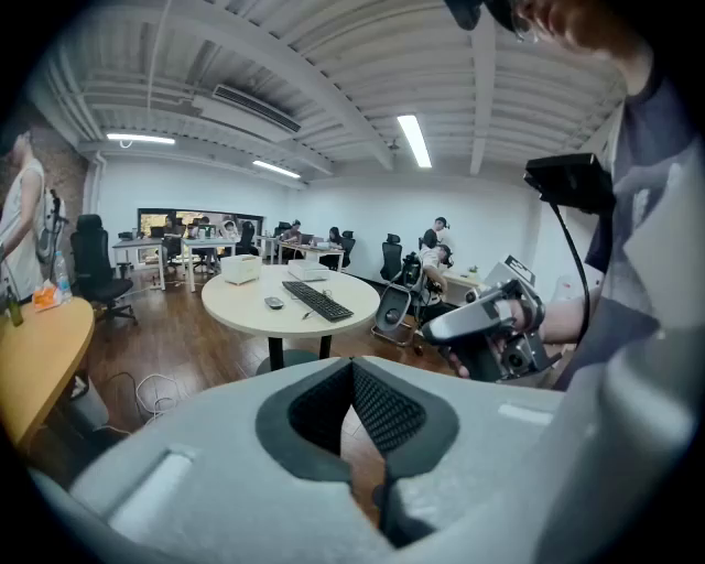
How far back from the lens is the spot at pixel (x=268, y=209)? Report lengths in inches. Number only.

177.5

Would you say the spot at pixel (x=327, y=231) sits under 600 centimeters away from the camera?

yep

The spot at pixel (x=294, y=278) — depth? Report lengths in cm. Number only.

104.8

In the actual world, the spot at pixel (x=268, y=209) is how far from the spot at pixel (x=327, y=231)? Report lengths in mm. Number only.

2085

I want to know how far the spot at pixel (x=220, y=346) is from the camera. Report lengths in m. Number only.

1.233

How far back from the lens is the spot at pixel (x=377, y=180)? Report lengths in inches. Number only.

134.5

